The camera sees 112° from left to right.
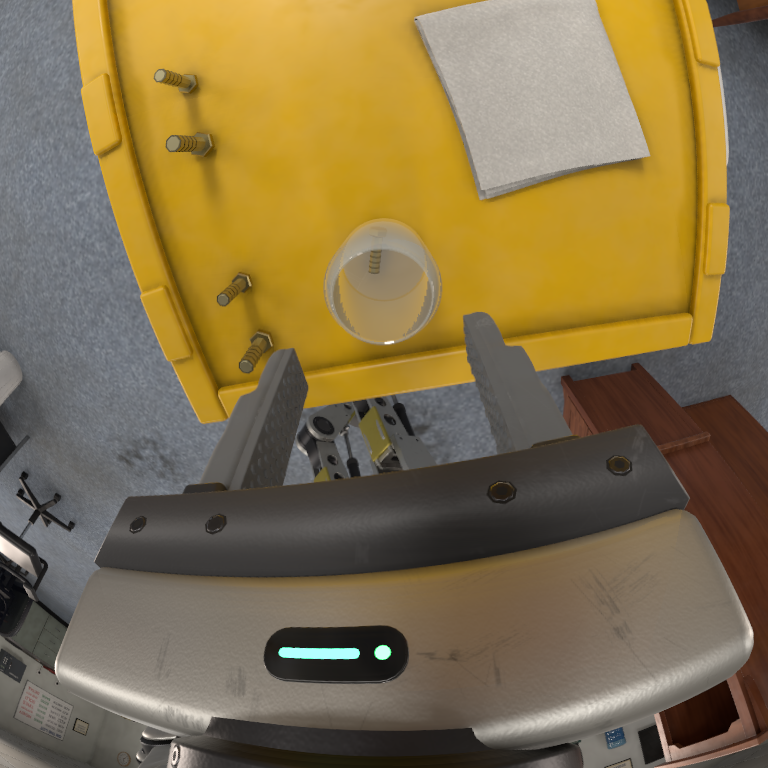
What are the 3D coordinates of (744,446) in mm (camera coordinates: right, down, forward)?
(1728, 300, 1295)

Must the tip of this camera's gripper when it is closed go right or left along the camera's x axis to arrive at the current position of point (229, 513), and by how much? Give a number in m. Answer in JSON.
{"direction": "left", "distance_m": 0.028}

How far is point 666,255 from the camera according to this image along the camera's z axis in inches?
11.01

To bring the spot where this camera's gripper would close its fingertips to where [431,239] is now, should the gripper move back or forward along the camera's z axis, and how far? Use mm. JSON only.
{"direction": "forward", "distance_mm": 134}

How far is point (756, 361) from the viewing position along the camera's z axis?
1.488 m

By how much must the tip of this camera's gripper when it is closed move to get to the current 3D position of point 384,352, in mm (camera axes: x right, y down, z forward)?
(1, -15, 185)

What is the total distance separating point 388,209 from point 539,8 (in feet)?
0.679

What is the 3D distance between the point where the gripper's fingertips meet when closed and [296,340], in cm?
19.6

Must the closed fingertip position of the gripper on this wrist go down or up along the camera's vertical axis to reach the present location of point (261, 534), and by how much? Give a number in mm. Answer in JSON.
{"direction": "down", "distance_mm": 38}

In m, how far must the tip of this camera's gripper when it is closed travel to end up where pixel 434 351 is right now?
0.182

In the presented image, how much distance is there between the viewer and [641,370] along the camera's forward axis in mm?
1459

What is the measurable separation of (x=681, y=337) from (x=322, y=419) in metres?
0.968

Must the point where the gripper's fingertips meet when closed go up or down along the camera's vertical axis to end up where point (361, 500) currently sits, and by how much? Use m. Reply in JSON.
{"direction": "down", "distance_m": 0.032}

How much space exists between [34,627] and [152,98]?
7078 millimetres

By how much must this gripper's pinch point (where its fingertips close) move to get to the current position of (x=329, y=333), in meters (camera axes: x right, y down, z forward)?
(-0.045, -0.031, 0.176)

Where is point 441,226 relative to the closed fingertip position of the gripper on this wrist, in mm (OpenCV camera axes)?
(45, -108, 128)

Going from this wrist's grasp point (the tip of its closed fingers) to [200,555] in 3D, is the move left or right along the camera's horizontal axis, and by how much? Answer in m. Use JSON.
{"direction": "left", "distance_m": 0.031}

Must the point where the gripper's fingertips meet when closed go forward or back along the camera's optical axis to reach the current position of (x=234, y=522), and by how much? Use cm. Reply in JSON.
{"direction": "back", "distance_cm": 8.8}

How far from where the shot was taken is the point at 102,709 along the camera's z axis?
4097 mm

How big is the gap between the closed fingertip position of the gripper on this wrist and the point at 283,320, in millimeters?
194
